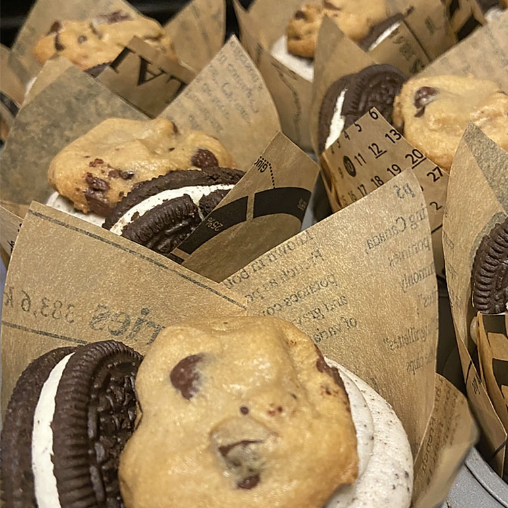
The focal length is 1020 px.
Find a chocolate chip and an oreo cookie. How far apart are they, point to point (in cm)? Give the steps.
Chocolate chip: pixel (186, 376), depth: about 19.7 cm
Oreo cookie: pixel (170, 206), depth: about 25.4 cm
Offset in the image plane: about 4.1 cm
Depth offset = 25.4 - 19.7 = 5.7 cm
Total distance = sqrt(offset in the image plane^2 + depth offset^2) = sqrt(4.1^2 + 5.7^2) = 7.0 cm
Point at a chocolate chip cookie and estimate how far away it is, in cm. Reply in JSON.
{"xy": [235, 435], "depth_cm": 19.1}
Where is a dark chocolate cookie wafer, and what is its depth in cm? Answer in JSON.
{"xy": [95, 451], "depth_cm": 19.7}
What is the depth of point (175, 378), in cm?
19.8
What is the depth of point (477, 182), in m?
0.26
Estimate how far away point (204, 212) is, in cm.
26.0
